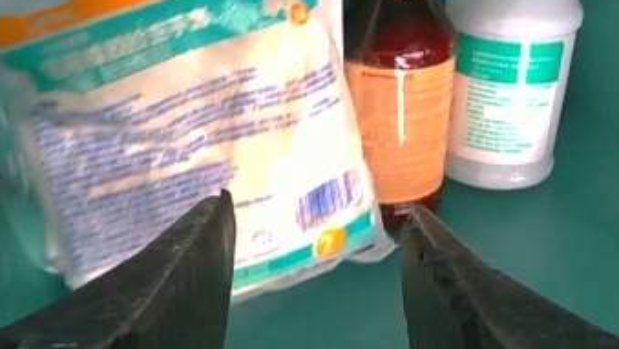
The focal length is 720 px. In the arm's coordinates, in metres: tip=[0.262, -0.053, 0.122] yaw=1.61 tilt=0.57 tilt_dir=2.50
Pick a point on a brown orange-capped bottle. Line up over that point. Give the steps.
Brown orange-capped bottle: at (398, 33)
Spot straight below the gripper: (262, 143)
Error right in the picture ≈ 0.052 m
Error up in the picture ≈ 0.013 m
Picture right, in the arm's axes = (cos(yaw), sin(yaw)) = (cos(1.61), sin(1.61)) = (-0.039, 0.999)
Picture up, in the arm's axes = (-sin(yaw), cos(yaw)) = (-0.999, -0.039)
Move = error right × picture right + error up × picture up = 0.052 × (-0.039, 0.999) + 0.013 × (-0.999, -0.039) = (-0.015, 0.051) m
Target = tip + move = (0.262, -0.053) + (-0.015, 0.051) = (0.247, -0.002) m
Length of the move = √((-0.015)² + 0.051²) = 0.053 m
Lined up to begin with (within 0.02 m)? 0.053 ≥ 0.02, so no
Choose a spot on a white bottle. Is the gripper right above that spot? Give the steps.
White bottle: at (515, 15)
Spot straight below the gripper: (262, 143)
Error right in the picture ≈ 0.093 m
Error up in the picture ≈ 0.015 m
Picture right, in the arm's axes = (cos(yaw), sin(yaw)) = (cos(1.61), sin(1.61)) = (-0.039, 0.999)
Picture up, in the arm's axes = (-sin(yaw), cos(yaw)) = (-0.999, -0.039)
Move = error right × picture right + error up × picture up = 0.093 × (-0.039, 0.999) + 0.015 × (-0.999, -0.039) = (-0.019, 0.092) m
Target = tip + move = (0.262, -0.053) + (-0.019, 0.092) = (0.243, 0.039) m
Length of the move = √((-0.019)² + 0.092²) = 0.094 m
Lined up (within 0.02 m)? 0.094 ≥ 0.02, so no
